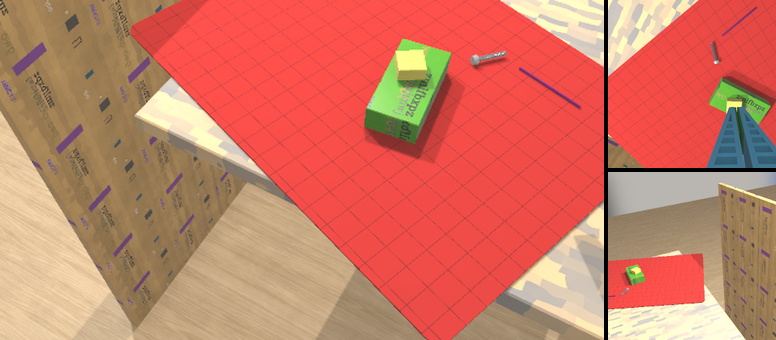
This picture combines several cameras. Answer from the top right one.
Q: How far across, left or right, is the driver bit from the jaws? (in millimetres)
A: Close to 23 mm to the right.
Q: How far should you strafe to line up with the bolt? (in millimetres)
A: Should be 25 mm to the left.
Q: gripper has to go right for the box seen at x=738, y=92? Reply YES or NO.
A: YES
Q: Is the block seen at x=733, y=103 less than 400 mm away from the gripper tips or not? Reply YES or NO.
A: YES
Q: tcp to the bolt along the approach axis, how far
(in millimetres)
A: 273 mm forward.
